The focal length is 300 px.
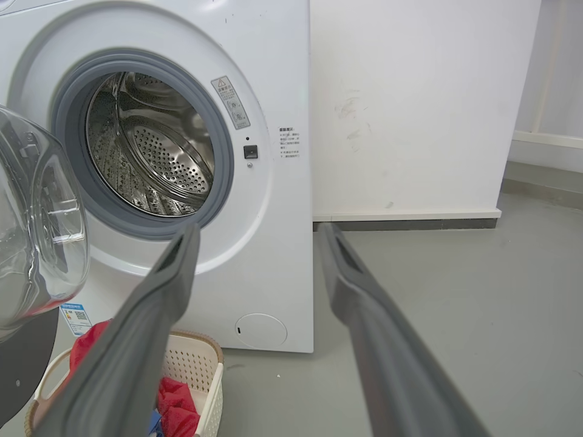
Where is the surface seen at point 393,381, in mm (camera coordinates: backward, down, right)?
(-64, 33, 21)

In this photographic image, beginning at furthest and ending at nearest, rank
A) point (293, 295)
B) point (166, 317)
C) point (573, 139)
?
point (573, 139)
point (293, 295)
point (166, 317)

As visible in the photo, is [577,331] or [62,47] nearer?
[62,47]

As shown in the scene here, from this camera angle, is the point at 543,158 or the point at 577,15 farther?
the point at 543,158

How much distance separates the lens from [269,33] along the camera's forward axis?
39.5 centimetres

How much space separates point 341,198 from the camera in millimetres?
1149

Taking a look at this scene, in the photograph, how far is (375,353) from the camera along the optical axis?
7.1 centimetres

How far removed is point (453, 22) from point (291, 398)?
3.487 feet

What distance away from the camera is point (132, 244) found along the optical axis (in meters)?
0.583

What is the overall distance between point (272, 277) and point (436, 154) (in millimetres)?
773

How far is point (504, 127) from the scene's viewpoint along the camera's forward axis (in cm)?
100.6

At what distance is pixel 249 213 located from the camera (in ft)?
1.756

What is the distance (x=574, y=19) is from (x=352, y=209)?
1114mm

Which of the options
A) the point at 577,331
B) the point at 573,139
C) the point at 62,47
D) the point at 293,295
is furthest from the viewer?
the point at 573,139

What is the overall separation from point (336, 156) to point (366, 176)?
0.130 m

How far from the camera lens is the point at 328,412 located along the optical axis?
59.0cm

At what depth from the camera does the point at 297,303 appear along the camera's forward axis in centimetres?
60.9

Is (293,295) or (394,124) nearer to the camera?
(293,295)

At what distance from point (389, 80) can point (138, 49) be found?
0.774 m

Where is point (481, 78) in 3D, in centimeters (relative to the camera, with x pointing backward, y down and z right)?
(-94.6, -41.7, 56.1)

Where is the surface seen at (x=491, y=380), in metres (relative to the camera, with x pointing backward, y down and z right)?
(-0.644, 0.326, 0.401)

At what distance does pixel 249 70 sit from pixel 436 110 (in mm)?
782

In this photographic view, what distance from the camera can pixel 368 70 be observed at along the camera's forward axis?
0.951 meters
